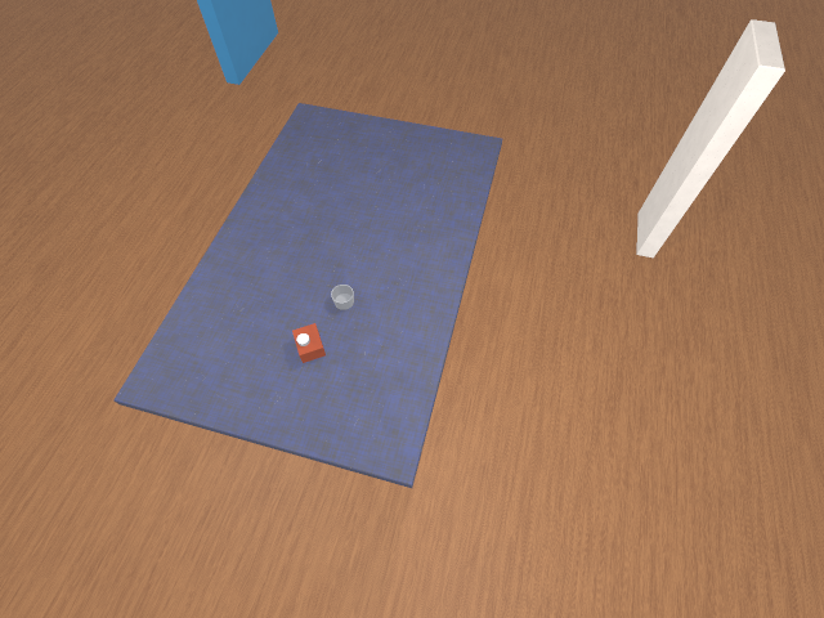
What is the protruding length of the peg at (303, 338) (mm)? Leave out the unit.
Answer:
11
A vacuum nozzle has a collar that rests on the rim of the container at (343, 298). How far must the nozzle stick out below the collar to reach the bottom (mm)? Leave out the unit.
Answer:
34
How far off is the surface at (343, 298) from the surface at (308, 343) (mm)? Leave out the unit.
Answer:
165
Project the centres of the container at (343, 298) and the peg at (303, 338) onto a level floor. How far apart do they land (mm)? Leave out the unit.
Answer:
151
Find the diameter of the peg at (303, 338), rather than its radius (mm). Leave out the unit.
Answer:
28
